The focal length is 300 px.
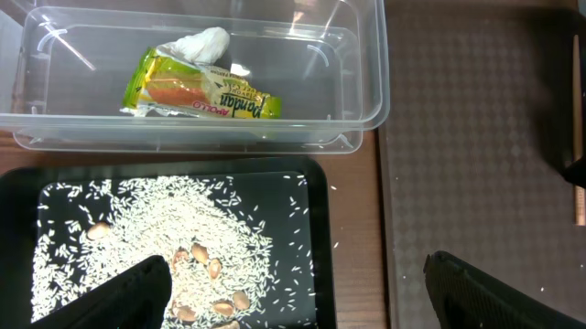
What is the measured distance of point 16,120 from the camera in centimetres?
18.0

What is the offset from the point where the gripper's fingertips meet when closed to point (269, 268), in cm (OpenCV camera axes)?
(-2.4, 6.7, 19.3)

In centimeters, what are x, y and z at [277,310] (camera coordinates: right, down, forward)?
(-1.7, 14.0, 28.5)

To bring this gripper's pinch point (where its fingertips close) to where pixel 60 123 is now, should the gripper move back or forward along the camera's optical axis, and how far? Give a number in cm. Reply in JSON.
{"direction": "forward", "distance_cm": 9.1}

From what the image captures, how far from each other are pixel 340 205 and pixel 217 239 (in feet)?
0.417

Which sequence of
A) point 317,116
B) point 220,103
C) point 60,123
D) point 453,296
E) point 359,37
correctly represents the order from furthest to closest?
1. point 317,116
2. point 220,103
3. point 359,37
4. point 60,123
5. point 453,296

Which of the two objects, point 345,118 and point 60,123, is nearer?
point 60,123

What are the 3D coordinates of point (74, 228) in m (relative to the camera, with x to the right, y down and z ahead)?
(-0.200, 0.058, 0.267)

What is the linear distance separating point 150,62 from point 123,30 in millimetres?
89

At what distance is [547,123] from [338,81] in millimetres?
264

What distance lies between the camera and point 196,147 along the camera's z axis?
0.290m

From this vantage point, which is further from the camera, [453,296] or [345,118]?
[345,118]

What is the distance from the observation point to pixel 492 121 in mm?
346

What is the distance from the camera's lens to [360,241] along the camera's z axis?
0.308 meters

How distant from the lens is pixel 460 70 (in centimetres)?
34.8

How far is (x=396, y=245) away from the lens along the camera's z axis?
1.019 feet

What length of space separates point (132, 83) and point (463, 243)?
0.362 metres

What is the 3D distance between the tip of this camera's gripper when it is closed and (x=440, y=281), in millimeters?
45

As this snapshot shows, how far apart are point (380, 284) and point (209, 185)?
0.201 m

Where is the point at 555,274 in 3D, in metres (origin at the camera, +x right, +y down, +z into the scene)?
(0.294, 0.124, 0.333)

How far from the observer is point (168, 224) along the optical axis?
10.99 inches

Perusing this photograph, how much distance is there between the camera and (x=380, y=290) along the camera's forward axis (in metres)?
0.304

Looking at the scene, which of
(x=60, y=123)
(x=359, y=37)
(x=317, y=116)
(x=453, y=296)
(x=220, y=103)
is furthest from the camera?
(x=317, y=116)

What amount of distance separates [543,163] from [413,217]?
18.1 centimetres

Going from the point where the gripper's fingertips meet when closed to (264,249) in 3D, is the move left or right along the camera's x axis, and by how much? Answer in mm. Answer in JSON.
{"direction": "left", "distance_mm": 29}

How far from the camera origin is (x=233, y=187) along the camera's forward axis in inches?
11.54
